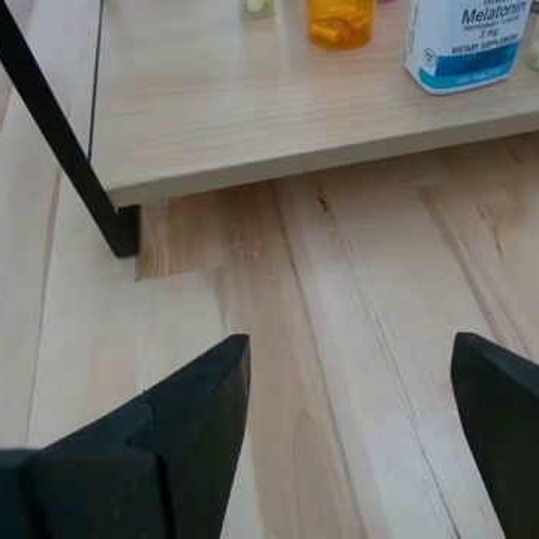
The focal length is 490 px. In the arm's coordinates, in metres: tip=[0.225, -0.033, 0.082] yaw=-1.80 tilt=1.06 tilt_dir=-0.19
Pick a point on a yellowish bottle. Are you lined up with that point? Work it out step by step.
Yellowish bottle: at (337, 27)
Spot straight below the gripper: (357, 485)
Offset right in the picture ≈ -0.001 m
Offset up in the picture ≈ 0.221 m
Picture right, in the arm's axes = (cos(yaw), sin(yaw)) = (cos(-1.80), sin(-1.80)) = (-0.227, -0.974)
Picture up, in the arm's axes = (-sin(yaw), cos(yaw)) = (0.974, -0.227)
Move = offset right × picture right + offset up × picture up = -0.001 × (-0.227, -0.974) + 0.221 × (0.974, -0.227) = (0.215, -0.049) m
Goal = tip + move = (0.225, -0.033) + (0.215, -0.049) = (0.440, -0.082) m
Distance to move = √(0.215² + (-0.049)²) = 0.221 m
Lined up (within 0.02 m)? 0.221 ≥ 0.02, so no
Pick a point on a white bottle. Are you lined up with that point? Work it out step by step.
White bottle: at (463, 36)
Spot straight below the gripper: (357, 485)
Offset right in the picture ≈ 0.054 m
Offset up in the picture ≈ 0.165 m
Picture right, in the arm's axes = (cos(yaw), sin(yaw)) = (cos(-1.80), sin(-1.80)) = (-0.227, -0.974)
Picture up, in the arm's axes = (-sin(yaw), cos(yaw)) = (0.974, -0.227)
Move = offset right × picture right + offset up × picture up = 0.054 × (-0.227, -0.974) + 0.165 × (0.974, -0.227) = (0.148, -0.090) m
Goal = tip + move = (0.225, -0.033) + (0.148, -0.090) = (0.373, -0.123) m
Distance to move = √(0.148² + (-0.090)²) = 0.173 m
Lined up (within 0.02 m)? 0.173 ≥ 0.02, so no
